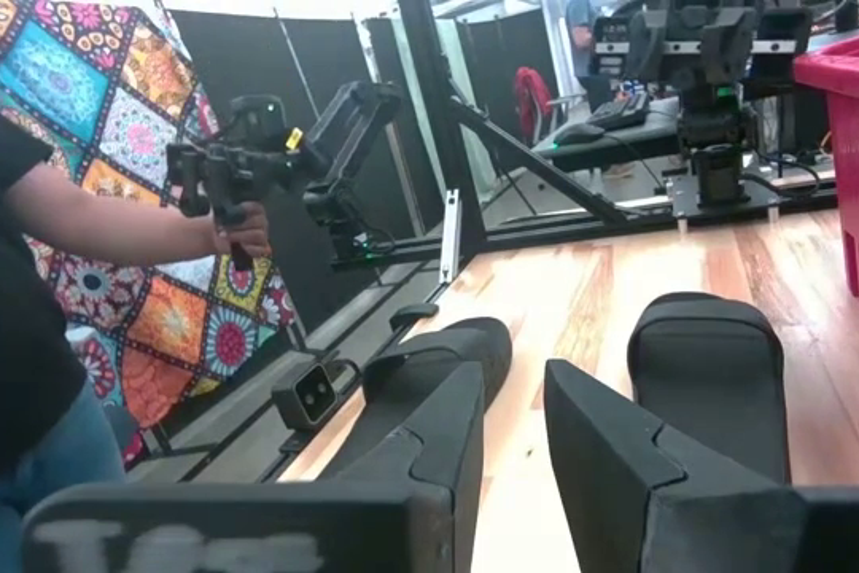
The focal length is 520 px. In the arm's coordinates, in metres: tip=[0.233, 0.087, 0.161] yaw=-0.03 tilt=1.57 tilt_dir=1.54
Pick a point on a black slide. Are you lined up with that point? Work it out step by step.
Black slide: at (703, 349)
Spot straight below the gripper: below the picture
Error right in the picture ≈ 0.127 m
Error up in the picture ≈ 0.223 m
Picture right, in the arm's axes = (cos(yaw), sin(yaw)) = (cos(-0.03), sin(-0.03)) = (1.000, -0.030)
Picture up, in the arm's axes = (-sin(yaw), cos(yaw)) = (0.030, 1.000)
Move = error right × picture right + error up × picture up = 0.127 × (1.000, -0.030) + 0.223 × (0.030, 1.000) = (0.134, 0.219) m
New position = tip + move = (0.233, 0.087) + (0.134, 0.219) = (0.367, 0.306) m
Distance to move = √(0.134² + 0.219²) = 0.257 m
Lined up (within 0.02 m)? 0.257 ≥ 0.02, so no
